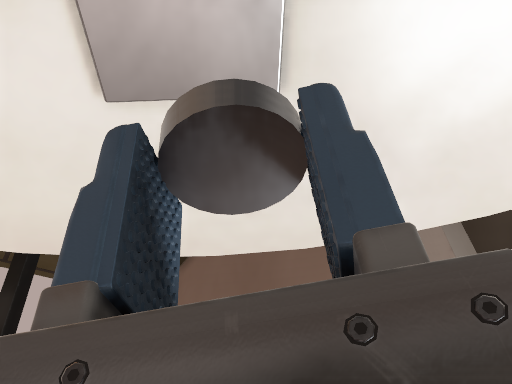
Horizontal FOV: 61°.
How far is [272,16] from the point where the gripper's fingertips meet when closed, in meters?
0.114

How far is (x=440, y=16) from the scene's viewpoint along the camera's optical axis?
0.753 ft

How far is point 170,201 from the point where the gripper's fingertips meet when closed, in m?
0.024

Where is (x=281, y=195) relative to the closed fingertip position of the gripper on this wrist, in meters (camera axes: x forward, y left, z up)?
(0.007, -0.015, -0.013)

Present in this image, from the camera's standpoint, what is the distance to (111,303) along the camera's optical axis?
8.8 centimetres

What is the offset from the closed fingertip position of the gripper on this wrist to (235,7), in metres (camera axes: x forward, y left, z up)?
(0.079, 0.003, 0.078)

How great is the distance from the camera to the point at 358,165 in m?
0.091

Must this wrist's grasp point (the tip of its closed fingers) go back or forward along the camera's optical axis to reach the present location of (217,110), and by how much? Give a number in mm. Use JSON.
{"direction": "back", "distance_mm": 19}

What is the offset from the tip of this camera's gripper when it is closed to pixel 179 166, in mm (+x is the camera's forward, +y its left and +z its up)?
(-6, 15, -4)

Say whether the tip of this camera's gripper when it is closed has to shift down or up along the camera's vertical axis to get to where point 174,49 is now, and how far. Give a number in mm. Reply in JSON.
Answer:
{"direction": "up", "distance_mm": 62}

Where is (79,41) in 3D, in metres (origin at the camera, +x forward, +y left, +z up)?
(0.224, 0.092, 0.078)

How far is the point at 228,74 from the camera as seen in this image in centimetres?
23.6

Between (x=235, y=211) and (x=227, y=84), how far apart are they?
0.142 feet

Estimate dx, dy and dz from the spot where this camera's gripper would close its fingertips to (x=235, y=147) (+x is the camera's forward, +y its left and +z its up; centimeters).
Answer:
(-0.9, -0.1, 0.1)

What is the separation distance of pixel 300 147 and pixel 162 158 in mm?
39

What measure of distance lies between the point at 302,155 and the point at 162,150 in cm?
4.0

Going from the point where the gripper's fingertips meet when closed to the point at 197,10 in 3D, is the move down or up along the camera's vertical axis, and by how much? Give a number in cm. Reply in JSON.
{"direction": "up", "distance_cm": 7.6}

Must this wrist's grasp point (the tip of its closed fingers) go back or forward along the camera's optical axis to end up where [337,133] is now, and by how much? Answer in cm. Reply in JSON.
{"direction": "back", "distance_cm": 3.2}

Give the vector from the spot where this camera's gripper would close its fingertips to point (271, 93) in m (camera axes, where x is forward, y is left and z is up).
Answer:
(-0.011, -0.011, 0.016)

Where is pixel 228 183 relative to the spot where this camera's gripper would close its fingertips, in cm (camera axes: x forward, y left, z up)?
(0.1, 0.1, -0.9)
